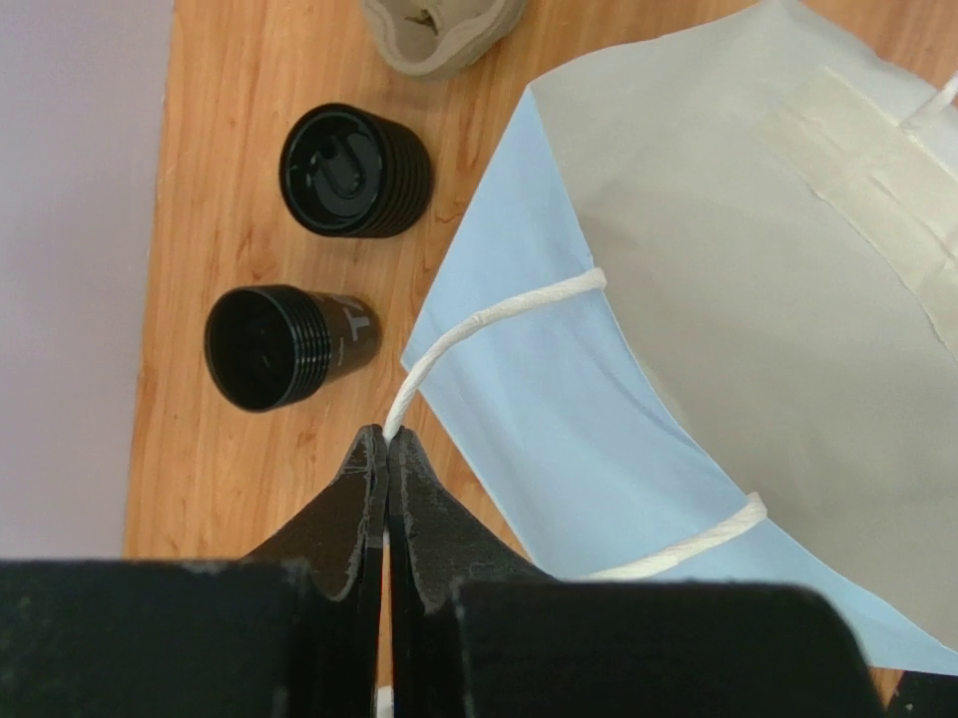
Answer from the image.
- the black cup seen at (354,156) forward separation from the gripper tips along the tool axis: 0.328 metres
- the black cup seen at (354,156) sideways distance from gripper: 0.029 metres to the left
